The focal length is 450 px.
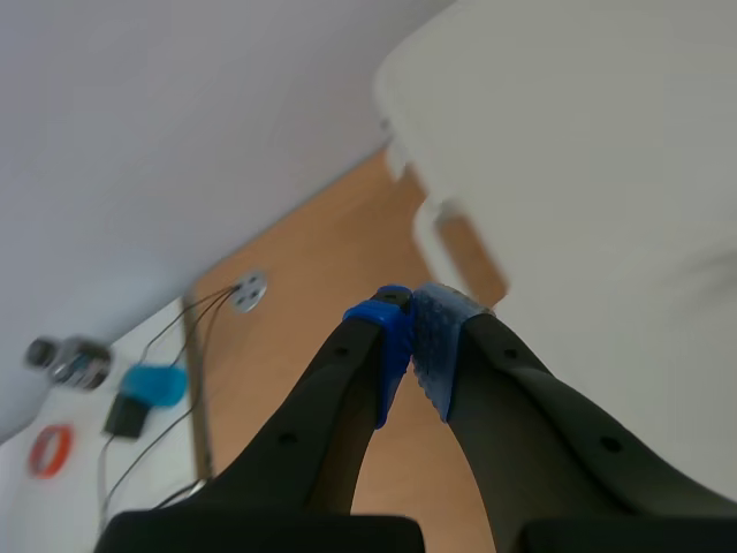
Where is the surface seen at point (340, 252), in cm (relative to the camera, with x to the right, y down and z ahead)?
(-5.0, -5.0, 70.3)

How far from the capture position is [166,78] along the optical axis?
0.559 meters

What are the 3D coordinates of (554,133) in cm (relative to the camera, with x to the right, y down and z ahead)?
(14.1, -11.8, 34.8)

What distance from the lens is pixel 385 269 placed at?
651 mm

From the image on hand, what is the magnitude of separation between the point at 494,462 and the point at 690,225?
262 mm

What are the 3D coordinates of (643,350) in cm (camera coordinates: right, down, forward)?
(15.6, 3.8, 25.9)

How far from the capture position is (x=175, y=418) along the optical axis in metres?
0.710

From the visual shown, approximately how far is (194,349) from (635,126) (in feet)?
2.306

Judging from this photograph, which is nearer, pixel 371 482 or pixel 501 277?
pixel 501 277

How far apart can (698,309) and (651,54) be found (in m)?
0.205

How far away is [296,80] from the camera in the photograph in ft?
2.022

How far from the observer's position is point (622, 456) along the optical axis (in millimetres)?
63

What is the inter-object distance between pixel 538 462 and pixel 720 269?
256mm

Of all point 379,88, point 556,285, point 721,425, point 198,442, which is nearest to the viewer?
point 721,425

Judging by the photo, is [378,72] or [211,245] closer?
[378,72]

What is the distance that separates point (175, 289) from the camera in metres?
0.849

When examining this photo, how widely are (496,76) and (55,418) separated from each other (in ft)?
3.175

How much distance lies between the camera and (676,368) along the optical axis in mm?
249

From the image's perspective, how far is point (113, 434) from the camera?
709 millimetres

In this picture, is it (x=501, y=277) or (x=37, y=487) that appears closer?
(x=501, y=277)

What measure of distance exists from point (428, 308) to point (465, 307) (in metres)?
0.012

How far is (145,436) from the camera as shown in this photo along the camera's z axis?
72.6 centimetres

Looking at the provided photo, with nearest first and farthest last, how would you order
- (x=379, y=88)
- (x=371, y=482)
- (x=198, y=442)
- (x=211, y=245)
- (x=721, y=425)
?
(x=721, y=425), (x=379, y=88), (x=371, y=482), (x=198, y=442), (x=211, y=245)
